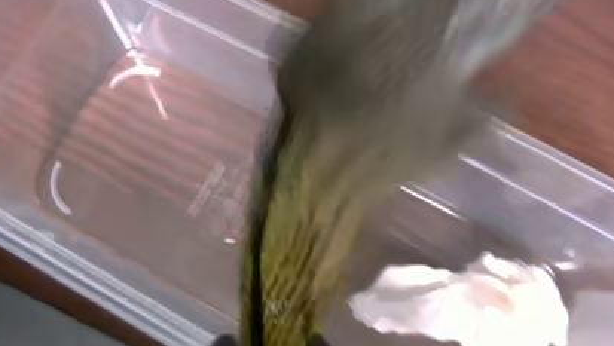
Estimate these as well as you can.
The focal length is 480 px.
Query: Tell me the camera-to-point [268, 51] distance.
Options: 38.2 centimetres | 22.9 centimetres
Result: 22.9 centimetres
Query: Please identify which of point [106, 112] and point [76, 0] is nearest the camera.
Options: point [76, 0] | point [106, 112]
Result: point [76, 0]
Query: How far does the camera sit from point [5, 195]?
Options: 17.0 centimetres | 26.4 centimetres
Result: 26.4 centimetres
